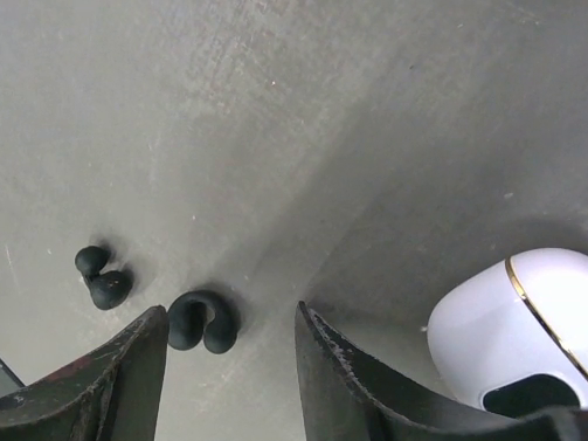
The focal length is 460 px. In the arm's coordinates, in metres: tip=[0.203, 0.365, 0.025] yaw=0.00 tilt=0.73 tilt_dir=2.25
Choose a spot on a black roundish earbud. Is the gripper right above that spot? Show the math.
Black roundish earbud: at (189, 309)
Where the gripper would land: (250, 301)
Offset right in the image ≈ -0.021 m
Offset up in the image ≈ -0.006 m
Image right, in the arm's axes = (cos(yaw), sin(yaw)) = (cos(0.00), sin(0.00)) = (1.000, 0.000)
Image up, in the arm's axes = (-sin(yaw), cos(yaw)) = (0.000, 1.000)
Move = offset right × image right + offset up × image up = -0.021 × (1.000, 0.000) + (-0.006) × (0.000, 1.000) = (-0.021, -0.006) m
New position = tip + move = (0.203, 0.365) + (-0.021, -0.006) = (0.182, 0.359) m
Distance to move = √((-0.021)² + (-0.006)²) = 0.022 m
Lined up (within 0.02 m)? 0.022 ≥ 0.02, so no
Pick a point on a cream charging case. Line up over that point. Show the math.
Cream charging case: at (521, 338)
Where the gripper would land: (250, 301)
Offset right in the image ≈ 0.079 m
Offset up in the image ≈ 0.018 m (as if seen from straight overhead; perspective puts the point's pixel below the landing spot)
Image right, in the arm's axes = (cos(yaw), sin(yaw)) = (cos(0.00), sin(0.00)) = (1.000, 0.000)
Image up, in the arm's axes = (-sin(yaw), cos(yaw)) = (0.000, 1.000)
Move = offset right × image right + offset up × image up = 0.079 × (1.000, 0.000) + 0.018 × (0.000, 1.000) = (0.079, 0.018) m
New position = tip + move = (0.203, 0.365) + (0.079, 0.018) = (0.282, 0.383) m
Distance to move = √(0.079² + 0.018²) = 0.081 m
Lined up already (within 0.02 m)? 0.081 ≥ 0.02, so no
